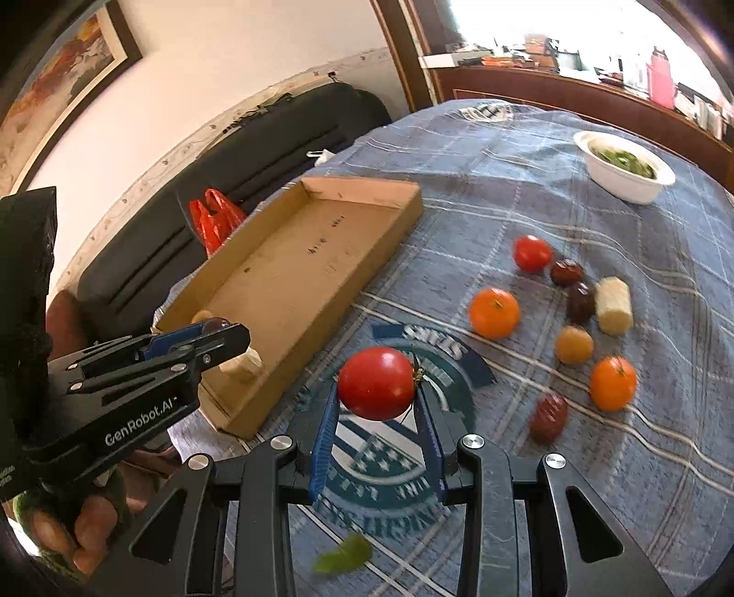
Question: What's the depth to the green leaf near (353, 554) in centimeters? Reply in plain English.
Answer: Roughly 12.3 centimeters from the viewpoint.

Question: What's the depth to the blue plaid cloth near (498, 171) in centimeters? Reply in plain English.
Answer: Roughly 30.8 centimeters from the viewpoint.

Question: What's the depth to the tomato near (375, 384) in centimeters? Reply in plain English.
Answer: Roughly 10.5 centimeters from the viewpoint.

